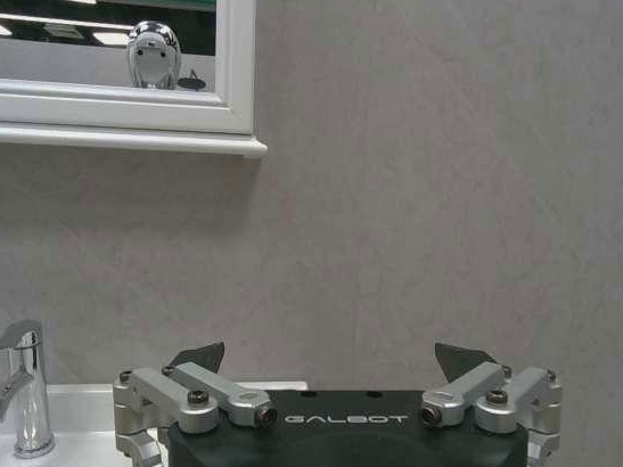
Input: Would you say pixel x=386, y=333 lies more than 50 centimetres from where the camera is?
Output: yes
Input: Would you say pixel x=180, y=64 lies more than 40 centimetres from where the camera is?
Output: yes
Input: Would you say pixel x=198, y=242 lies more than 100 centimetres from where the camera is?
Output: no
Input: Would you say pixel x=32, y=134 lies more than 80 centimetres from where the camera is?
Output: no
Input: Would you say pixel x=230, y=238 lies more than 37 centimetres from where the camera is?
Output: yes
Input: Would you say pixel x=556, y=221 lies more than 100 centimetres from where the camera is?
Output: no
